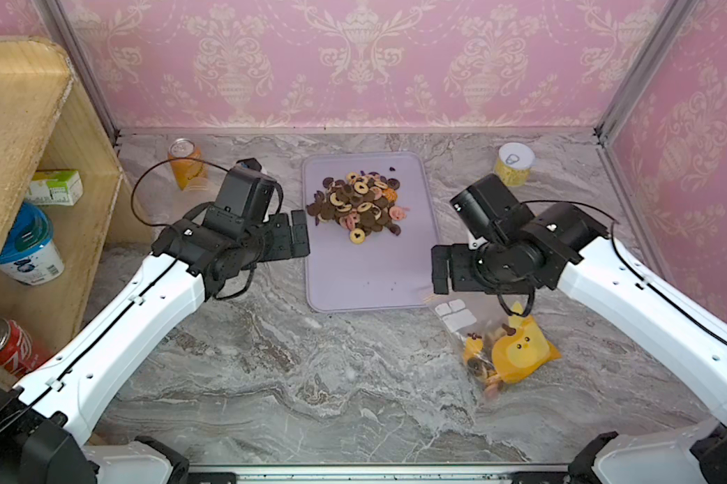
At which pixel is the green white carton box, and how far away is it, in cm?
(60, 187), 79.4 cm
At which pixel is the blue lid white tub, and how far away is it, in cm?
(28, 256), 68.4 cm
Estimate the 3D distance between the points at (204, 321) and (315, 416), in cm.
26.0
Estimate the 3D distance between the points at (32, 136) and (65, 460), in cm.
39.0
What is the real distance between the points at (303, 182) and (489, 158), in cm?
42.4
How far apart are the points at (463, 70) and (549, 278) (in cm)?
68.6
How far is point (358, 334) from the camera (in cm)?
92.0
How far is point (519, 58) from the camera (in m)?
1.105
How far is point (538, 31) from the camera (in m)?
1.055
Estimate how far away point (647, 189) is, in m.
1.120
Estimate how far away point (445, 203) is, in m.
1.099
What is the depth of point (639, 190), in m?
1.149
